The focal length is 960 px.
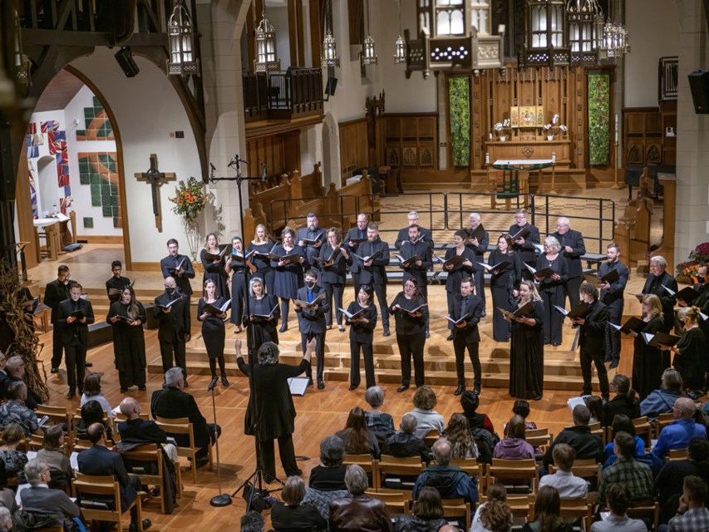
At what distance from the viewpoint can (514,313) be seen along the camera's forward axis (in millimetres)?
11433

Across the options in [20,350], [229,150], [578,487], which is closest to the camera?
[578,487]

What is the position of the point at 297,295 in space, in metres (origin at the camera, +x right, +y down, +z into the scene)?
(-0.79, 0.41, 13.36)

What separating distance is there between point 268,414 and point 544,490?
11.5 ft

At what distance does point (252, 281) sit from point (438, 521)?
625cm

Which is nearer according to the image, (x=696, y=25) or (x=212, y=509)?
(x=212, y=509)

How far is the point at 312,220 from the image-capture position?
1417cm

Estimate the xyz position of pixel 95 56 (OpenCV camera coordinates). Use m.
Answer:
(-4.53, -3.67, 16.78)

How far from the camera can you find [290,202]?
2017cm

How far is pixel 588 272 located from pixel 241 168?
256 inches

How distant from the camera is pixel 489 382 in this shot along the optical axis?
12544mm

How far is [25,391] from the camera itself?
9.71 m

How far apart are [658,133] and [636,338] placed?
16.8m

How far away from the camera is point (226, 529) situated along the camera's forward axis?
8.87 meters

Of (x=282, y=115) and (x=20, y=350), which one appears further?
(x=282, y=115)

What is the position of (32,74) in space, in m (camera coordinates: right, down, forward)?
(-4.44, -2.64, 13.27)

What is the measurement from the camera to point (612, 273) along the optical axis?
11841mm

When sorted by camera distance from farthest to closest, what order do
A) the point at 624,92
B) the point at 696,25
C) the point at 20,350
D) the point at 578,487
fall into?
the point at 624,92, the point at 696,25, the point at 20,350, the point at 578,487

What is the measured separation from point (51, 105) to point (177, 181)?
4.74 meters

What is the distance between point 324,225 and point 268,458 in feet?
37.2

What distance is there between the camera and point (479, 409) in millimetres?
11695

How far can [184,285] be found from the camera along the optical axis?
13.7m

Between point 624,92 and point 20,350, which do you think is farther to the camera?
point 624,92
